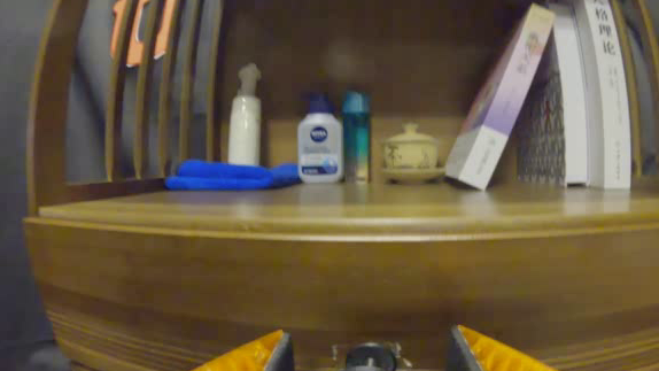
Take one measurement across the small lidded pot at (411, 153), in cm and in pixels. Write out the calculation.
Real size ≈ 7.0 cm
Edges: (383, 154), (439, 151)
Size in the image = √((439 − 383)² + (154 − 151)²) = 56 px
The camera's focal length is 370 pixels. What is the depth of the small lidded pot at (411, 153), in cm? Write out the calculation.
Depth = focal length × real size ÷ size in the image = 370 × 7.0 ÷ 56 = 46.2 cm
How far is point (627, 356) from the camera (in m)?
0.177
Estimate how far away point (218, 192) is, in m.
0.365
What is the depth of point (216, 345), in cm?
19.0
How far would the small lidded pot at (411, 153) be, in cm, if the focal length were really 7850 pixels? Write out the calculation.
Depth = focal length × real size ÷ size in the image = 7850 × 7.0 ÷ 56 = 981.2 cm
